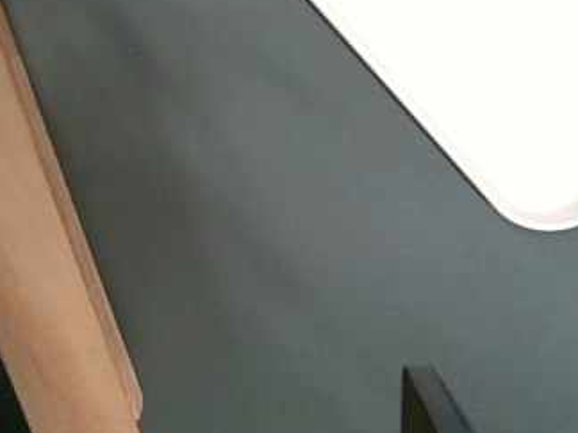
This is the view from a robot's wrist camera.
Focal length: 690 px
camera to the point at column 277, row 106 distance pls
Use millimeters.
377 mm
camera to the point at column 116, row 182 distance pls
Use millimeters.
407 mm
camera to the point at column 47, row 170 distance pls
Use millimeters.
391 mm
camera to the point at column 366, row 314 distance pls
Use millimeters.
418 mm
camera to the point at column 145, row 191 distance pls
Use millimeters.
407 mm
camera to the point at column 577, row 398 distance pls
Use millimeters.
422 mm
